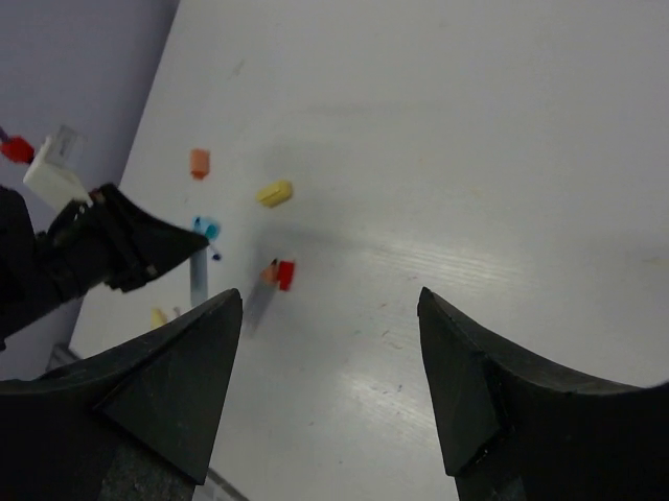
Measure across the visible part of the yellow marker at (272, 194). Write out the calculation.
Physical size ≈ 4.6 cm
Endpoints: (258, 201), (291, 186)
Size in the image = √((291 - 258)² + (201 - 186)²) = 36 px
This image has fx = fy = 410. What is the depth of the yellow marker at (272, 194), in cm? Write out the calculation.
Depth = focal length × physical size / size in the image = 410 × 4.6 / 36 = 52.4 cm
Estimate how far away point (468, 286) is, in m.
0.362
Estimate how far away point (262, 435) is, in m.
0.456
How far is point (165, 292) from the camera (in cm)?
60.9
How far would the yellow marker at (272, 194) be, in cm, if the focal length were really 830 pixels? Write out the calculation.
Depth = focal length × physical size / size in the image = 830 × 4.6 / 36 = 106.1 cm
